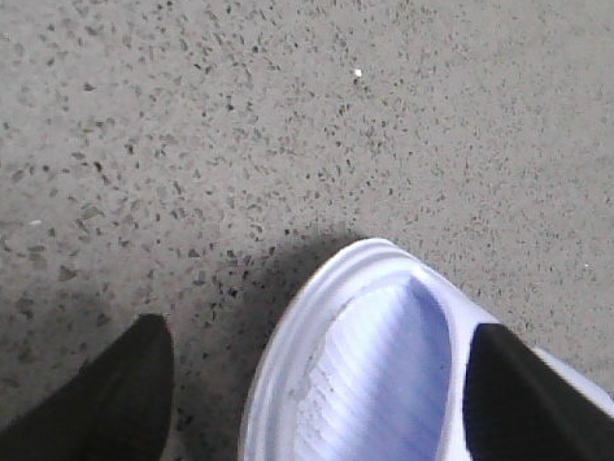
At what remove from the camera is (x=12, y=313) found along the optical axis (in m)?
0.137

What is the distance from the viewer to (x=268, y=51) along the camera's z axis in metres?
0.192

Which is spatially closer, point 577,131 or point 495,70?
point 495,70

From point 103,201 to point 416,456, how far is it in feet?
0.344

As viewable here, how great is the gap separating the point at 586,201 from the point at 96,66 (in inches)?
11.32

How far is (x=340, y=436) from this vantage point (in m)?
0.179

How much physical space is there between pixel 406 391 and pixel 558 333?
0.155 meters

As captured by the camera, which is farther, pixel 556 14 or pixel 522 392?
pixel 556 14

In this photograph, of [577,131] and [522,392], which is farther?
[577,131]

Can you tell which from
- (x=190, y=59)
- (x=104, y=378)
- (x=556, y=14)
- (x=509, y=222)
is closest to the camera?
(x=104, y=378)

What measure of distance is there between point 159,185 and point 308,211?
0.053 m

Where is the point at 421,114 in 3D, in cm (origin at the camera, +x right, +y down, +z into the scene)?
(4.5, -4.5, 24.6)

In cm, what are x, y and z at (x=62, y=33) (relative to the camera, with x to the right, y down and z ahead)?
(-5.6, -4.6, 14.7)

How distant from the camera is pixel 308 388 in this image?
149 millimetres

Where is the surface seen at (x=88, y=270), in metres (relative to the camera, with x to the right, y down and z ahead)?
(-0.049, 0.009, 0.149)

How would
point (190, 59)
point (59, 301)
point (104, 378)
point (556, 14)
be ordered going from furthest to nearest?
point (556, 14) → point (190, 59) → point (59, 301) → point (104, 378)

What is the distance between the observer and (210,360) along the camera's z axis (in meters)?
0.171

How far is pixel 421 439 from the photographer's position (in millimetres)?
179

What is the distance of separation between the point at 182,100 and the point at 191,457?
9.1cm

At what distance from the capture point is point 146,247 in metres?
0.159

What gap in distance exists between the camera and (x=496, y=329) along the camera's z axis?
11.0 cm

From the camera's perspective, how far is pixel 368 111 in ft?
0.734

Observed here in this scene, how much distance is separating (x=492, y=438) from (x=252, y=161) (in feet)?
0.349
